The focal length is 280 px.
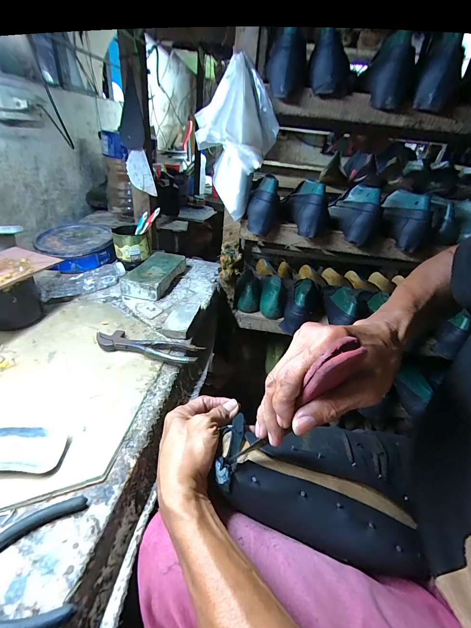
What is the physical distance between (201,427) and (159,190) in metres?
0.997

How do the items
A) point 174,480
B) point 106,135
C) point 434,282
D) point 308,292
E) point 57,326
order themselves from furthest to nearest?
1. point 106,135
2. point 308,292
3. point 57,326
4. point 434,282
5. point 174,480

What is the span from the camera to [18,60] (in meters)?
1.158

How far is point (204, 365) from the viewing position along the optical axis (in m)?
0.552

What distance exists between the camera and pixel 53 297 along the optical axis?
1.968ft

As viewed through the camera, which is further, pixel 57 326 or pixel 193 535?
pixel 57 326

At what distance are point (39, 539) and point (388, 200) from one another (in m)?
0.814

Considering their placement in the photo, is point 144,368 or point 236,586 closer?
point 236,586

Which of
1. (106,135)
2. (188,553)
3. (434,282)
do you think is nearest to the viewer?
(188,553)

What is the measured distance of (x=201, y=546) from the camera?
223 millimetres

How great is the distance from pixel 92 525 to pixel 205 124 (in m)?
0.648

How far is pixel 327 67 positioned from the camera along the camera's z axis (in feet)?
1.603

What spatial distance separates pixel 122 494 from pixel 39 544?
0.076m

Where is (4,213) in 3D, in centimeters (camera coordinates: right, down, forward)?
(-66.0, -28.6, 80.2)

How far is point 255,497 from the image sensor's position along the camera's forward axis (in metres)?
0.297

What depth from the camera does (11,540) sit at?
25.9 cm

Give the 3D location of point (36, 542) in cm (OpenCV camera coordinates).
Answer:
(-18.5, 21.3, 26.2)

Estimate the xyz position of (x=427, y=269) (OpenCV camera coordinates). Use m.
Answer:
(0.263, -0.060, 0.384)

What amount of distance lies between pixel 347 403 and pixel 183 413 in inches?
8.02

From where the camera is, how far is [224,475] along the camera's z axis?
0.291m

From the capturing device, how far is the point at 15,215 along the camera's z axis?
830 millimetres

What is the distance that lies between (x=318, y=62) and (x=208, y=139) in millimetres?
230

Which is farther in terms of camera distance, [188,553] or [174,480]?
[174,480]
